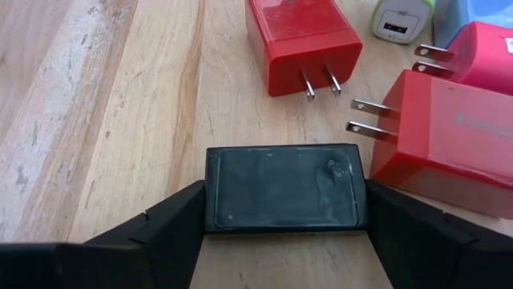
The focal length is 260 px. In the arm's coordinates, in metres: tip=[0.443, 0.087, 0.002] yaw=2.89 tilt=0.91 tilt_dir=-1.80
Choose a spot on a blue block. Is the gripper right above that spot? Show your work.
Blue block: pixel (457, 12)
Where the gripper would land: (282, 188)
Offset right in the picture ≈ 0.093 m
Offset up in the picture ≈ 0.087 m
Picture right, in the arm's axes = (cos(yaw), sin(yaw)) = (cos(2.89), sin(2.89)) = (-0.969, 0.249)
Picture up, in the arm's axes = (-sin(yaw), cos(yaw)) = (-0.249, -0.969)
Move = offset right × picture right + offset up × picture up = 0.093 × (-0.969, 0.249) + 0.087 × (-0.249, -0.969) = (-0.112, -0.061) m
Target = tip + move = (0.443, 0.087) + (-0.112, -0.061) = (0.331, 0.026) m
Length of the move = √((-0.112)² + (-0.061)²) = 0.128 m
Lined up (within 0.02 m)? 0.128 ≥ 0.02, so no
